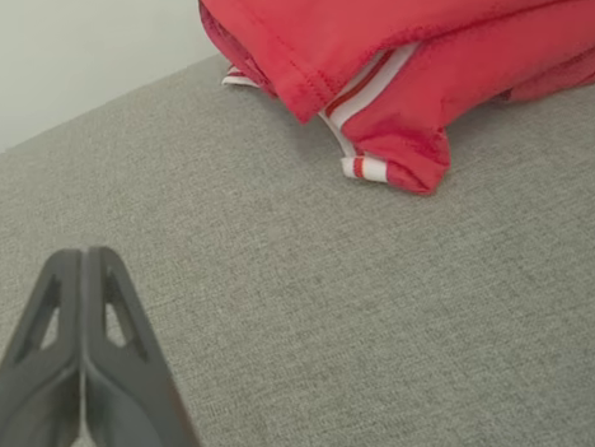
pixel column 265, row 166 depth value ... 30cm
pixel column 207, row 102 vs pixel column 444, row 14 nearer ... pixel column 444, row 14
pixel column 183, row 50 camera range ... 61cm
